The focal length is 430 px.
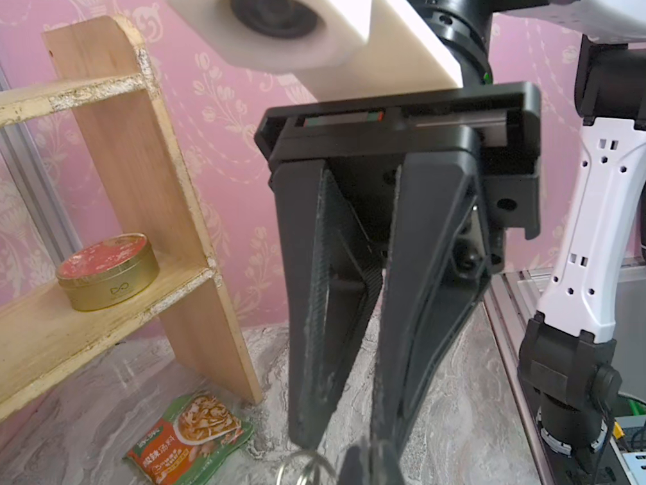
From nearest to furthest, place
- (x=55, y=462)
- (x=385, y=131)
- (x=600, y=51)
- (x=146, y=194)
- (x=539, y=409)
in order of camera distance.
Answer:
(x=385, y=131), (x=600, y=51), (x=539, y=409), (x=146, y=194), (x=55, y=462)

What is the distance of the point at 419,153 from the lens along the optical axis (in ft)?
0.41

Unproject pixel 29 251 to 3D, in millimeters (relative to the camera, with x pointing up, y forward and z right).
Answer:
(-11, 782, -480)

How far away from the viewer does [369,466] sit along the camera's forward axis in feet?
0.28

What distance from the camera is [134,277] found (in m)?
0.52

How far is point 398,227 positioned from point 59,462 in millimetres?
697

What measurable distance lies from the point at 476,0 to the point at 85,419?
2.457ft

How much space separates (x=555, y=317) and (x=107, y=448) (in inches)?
23.60

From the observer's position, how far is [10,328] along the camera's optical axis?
1.707ft

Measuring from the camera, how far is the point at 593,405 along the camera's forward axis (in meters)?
0.39

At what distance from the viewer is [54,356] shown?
454 mm

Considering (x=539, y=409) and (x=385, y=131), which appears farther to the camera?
(x=539, y=409)

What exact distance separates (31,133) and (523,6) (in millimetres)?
795

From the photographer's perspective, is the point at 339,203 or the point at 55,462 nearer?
the point at 339,203

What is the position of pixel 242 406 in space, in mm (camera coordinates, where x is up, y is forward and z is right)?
(-215, 641, -109)

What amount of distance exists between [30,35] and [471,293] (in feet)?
2.58

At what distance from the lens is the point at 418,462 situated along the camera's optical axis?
499mm

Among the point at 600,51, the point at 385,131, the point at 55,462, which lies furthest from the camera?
the point at 55,462

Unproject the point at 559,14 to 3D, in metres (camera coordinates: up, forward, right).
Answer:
(0.133, 0.248, 0.148)

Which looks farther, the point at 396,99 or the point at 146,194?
the point at 146,194

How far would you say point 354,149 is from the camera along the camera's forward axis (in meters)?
0.14

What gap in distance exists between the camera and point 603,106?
371 millimetres

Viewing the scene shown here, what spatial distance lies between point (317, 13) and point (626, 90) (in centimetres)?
38.9
